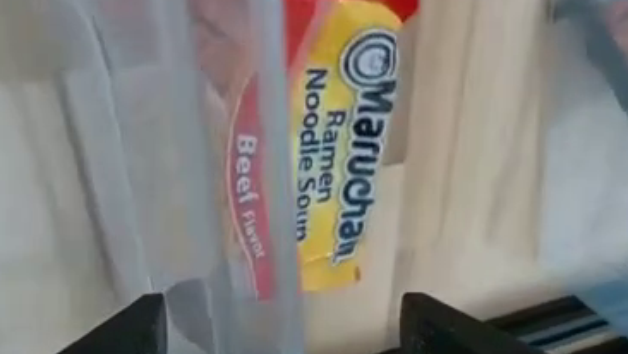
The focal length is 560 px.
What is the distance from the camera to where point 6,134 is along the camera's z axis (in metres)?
0.19

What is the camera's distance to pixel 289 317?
0.26 meters

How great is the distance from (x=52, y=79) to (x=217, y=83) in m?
0.06

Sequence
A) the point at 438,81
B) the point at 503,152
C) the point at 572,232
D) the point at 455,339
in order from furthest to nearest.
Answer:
the point at 572,232
the point at 503,152
the point at 438,81
the point at 455,339

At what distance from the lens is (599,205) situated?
1.169ft

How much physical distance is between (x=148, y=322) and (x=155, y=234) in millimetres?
145

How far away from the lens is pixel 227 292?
24.6 centimetres

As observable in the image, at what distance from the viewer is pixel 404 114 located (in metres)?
0.26

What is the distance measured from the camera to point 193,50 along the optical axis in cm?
20.8

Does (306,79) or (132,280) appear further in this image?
(132,280)

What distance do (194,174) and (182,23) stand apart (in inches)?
2.32

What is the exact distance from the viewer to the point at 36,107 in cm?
18.9

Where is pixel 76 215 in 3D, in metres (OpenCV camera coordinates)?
(-0.092, 0.015, 0.207)

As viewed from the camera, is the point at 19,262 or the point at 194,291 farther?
the point at 194,291

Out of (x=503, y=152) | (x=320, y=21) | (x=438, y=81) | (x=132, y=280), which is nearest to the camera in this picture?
(x=320, y=21)

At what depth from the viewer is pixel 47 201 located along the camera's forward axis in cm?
20.0

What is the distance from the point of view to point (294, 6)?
19.1 centimetres

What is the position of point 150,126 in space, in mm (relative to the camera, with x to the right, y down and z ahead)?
(-63, -19, 210)

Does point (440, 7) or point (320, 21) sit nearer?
point (320, 21)

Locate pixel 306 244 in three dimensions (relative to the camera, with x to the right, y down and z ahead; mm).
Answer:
(-4, 28, 226)

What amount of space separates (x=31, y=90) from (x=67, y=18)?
28 millimetres

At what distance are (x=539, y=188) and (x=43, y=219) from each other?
0.845 feet

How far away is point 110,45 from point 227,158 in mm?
61
